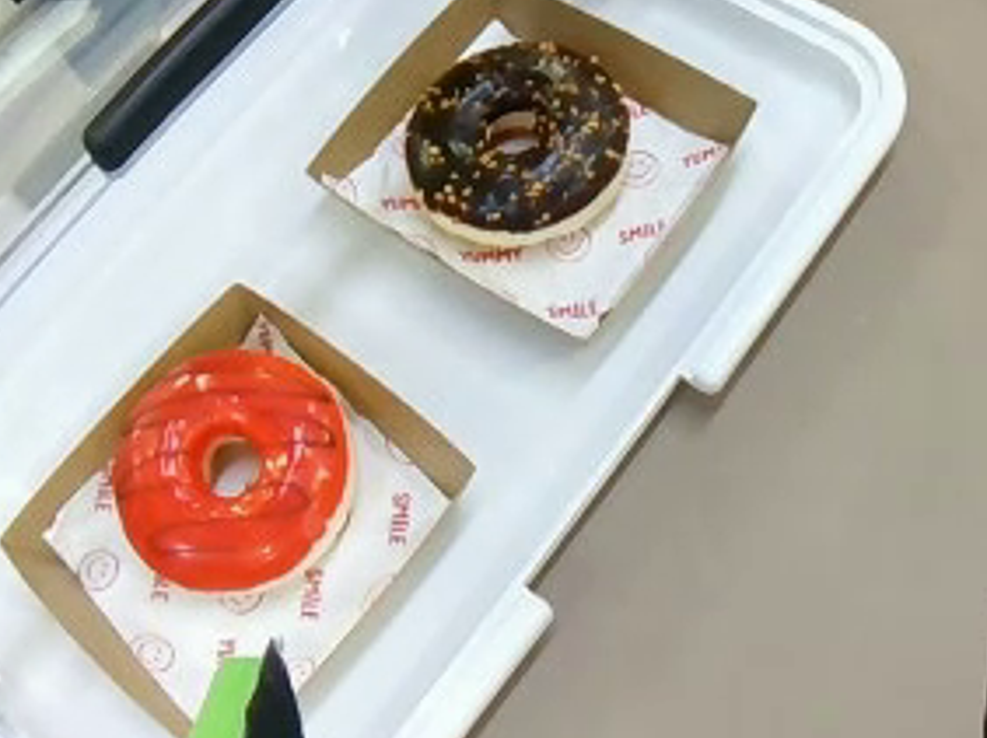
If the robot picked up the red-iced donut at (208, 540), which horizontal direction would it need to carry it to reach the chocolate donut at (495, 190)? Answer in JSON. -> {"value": "right"}
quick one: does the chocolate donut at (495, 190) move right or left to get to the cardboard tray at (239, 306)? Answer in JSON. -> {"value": "left"}
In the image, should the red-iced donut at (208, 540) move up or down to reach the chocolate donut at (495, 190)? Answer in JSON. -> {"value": "up"}
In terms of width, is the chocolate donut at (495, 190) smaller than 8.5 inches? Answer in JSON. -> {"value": true}
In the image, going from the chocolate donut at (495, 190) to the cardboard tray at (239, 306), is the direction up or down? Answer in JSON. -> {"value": "down"}
